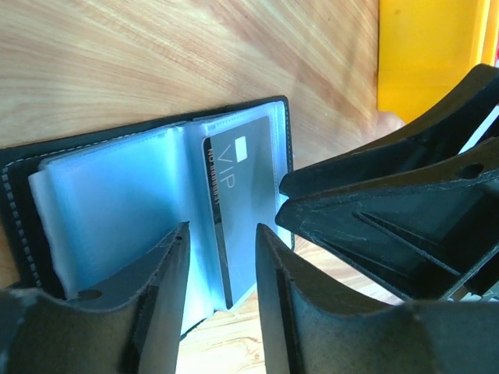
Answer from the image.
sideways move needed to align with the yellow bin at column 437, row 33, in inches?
right: 6.7 in
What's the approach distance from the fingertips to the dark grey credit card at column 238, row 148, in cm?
3.3 cm
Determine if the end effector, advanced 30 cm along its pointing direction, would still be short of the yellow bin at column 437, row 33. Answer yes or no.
no
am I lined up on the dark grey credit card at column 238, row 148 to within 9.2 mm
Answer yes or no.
no
